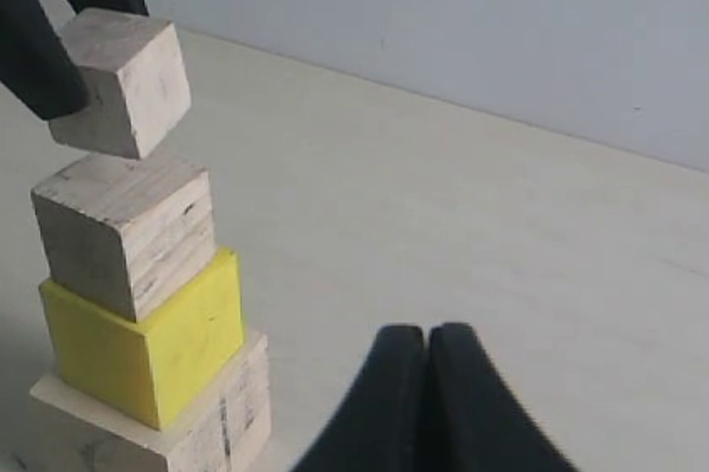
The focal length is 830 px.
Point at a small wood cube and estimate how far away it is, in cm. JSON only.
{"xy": [125, 86], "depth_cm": 28.8}
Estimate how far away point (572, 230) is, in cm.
64.1
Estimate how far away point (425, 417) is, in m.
0.10
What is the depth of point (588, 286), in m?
0.59
